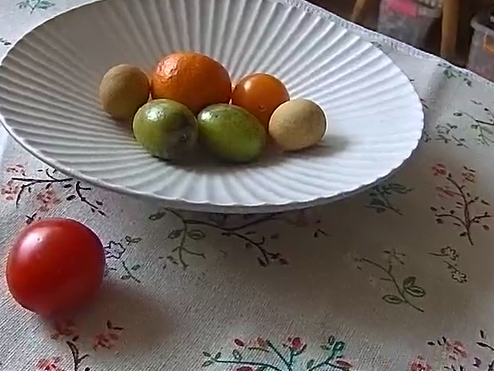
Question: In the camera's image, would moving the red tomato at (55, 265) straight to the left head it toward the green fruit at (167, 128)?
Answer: No

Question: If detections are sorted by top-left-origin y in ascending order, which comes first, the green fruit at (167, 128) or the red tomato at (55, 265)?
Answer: The green fruit

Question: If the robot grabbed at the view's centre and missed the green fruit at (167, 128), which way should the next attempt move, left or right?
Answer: Left

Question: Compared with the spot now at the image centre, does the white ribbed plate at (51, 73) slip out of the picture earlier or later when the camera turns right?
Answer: Earlier

